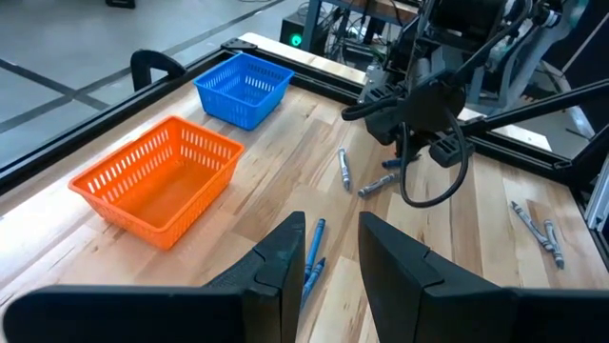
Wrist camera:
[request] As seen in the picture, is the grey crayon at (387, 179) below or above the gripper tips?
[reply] In the picture, the grey crayon at (387, 179) is above the gripper tips.
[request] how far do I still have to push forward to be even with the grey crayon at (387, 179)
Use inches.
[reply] I'd say 13.6 inches.
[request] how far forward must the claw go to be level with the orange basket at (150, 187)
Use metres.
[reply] The orange basket at (150, 187): 0.254 metres.
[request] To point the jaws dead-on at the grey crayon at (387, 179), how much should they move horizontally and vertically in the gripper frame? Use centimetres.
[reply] Aligning the claw with the grey crayon at (387, 179) in the gripper's own frame takes 11.3 centimetres right and 11.4 centimetres down.
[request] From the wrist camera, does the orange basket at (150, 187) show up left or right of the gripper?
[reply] Pretty sure it's left.
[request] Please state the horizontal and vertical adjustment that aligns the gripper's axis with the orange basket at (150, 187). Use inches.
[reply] In gripper coordinates, pointing the fingers straight at the orange basket at (150, 187) calls for a shift of 8.0 inches left and 3.5 inches down.
